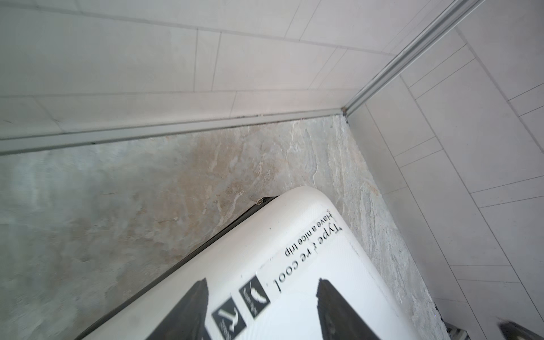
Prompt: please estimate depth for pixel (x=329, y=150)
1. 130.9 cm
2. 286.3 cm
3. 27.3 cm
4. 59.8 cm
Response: 4.

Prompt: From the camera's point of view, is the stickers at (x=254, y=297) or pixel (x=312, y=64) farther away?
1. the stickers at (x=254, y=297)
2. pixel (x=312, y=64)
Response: 2.

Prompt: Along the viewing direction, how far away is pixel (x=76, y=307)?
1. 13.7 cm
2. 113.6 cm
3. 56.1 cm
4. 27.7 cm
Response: 4.

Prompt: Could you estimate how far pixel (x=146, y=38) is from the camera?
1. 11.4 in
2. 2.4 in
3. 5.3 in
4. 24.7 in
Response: 1.

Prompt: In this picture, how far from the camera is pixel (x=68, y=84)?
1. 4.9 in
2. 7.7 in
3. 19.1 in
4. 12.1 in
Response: 4.

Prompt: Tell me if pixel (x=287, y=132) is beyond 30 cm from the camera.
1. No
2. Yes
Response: 2.

